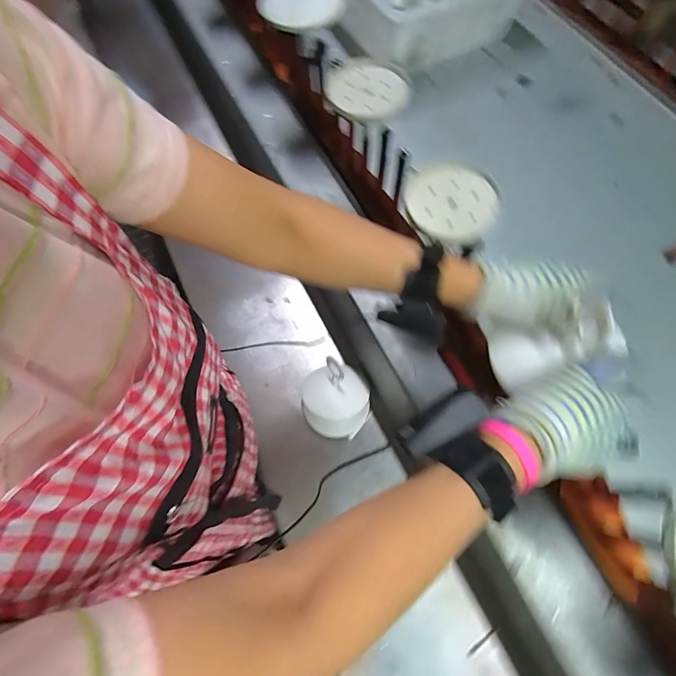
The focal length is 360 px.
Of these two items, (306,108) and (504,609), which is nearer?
(504,609)

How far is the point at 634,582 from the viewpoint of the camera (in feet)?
1.343

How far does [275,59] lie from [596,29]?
696 millimetres

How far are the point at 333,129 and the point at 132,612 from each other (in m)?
0.742

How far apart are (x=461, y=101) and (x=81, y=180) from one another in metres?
0.795

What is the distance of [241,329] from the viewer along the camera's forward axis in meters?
0.770

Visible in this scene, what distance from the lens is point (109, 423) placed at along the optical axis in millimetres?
195

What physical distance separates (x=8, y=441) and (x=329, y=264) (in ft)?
0.817

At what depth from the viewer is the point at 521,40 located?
0.786 m

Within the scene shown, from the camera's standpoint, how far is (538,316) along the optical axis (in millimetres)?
333

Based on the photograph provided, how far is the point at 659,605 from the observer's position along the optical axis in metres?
0.395

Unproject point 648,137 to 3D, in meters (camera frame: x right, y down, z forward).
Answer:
(0.559, -0.361, 0.652)

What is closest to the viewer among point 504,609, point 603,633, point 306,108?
point 603,633

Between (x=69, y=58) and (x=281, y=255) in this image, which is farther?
(x=281, y=255)

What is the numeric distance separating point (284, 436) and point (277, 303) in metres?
0.281

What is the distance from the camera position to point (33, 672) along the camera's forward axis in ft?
0.444

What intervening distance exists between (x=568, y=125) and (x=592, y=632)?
0.817 meters

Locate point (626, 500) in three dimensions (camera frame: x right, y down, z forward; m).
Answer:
(0.322, 0.181, 0.403)

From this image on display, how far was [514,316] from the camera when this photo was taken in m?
0.343

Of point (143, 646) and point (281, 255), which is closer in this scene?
point (143, 646)

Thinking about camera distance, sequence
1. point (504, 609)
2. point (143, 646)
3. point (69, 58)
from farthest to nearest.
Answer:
point (504, 609), point (69, 58), point (143, 646)

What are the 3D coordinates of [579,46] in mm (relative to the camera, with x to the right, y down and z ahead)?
(518, -625, 777)

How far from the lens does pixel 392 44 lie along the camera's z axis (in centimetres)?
69.5
